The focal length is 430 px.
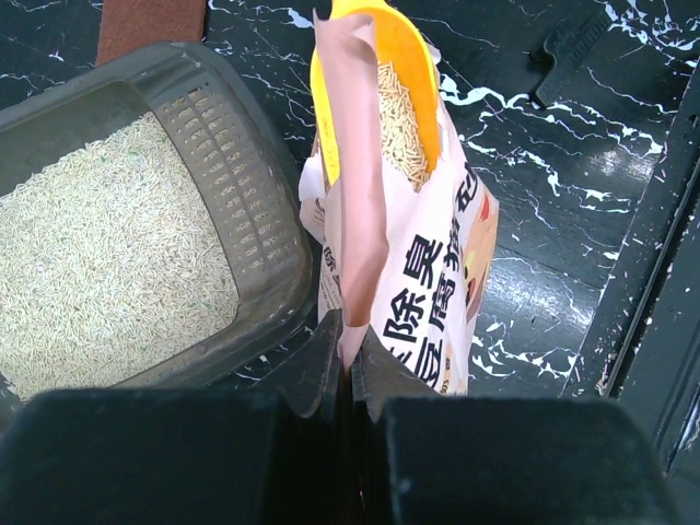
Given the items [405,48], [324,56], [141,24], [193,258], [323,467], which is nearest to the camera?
[323,467]

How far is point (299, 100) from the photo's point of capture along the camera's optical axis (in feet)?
1.326

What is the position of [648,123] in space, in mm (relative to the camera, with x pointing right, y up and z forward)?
(270, 131, 384)

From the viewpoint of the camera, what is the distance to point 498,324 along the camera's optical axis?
38.3 cm

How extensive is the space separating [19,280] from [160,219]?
6.01 inches

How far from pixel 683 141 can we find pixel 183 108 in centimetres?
44.2

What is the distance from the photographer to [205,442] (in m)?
0.031

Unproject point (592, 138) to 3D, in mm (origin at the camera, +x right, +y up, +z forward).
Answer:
(220, 117, 386)

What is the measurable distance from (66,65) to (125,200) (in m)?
0.171

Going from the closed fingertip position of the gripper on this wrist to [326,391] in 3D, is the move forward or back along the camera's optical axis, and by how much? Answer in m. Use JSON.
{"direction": "back", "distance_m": 0.070}

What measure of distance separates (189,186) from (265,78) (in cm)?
12.9

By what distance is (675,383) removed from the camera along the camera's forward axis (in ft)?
1.212

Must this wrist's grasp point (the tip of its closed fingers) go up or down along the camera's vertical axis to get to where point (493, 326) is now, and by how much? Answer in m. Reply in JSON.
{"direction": "down", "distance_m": 0.035}

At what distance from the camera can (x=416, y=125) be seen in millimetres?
195

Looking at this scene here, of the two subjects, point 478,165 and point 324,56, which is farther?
point 478,165

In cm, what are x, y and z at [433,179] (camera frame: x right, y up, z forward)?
(3.6, 3.8, 18.7)

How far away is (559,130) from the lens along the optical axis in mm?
388

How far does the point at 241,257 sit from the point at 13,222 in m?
0.251

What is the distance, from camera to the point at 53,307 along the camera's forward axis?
15.07 inches

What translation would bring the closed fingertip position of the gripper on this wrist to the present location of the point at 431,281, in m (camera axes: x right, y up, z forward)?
(0.038, 0.013, 0.042)

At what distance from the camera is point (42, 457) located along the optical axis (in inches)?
1.21

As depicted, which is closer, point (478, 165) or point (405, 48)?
point (405, 48)

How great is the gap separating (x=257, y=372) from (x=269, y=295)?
122mm

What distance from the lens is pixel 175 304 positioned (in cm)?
37.7

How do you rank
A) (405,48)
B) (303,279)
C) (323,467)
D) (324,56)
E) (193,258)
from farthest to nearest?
(193,258) > (303,279) > (405,48) > (324,56) > (323,467)

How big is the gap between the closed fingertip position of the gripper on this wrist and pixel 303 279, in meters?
0.161

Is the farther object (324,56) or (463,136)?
(463,136)
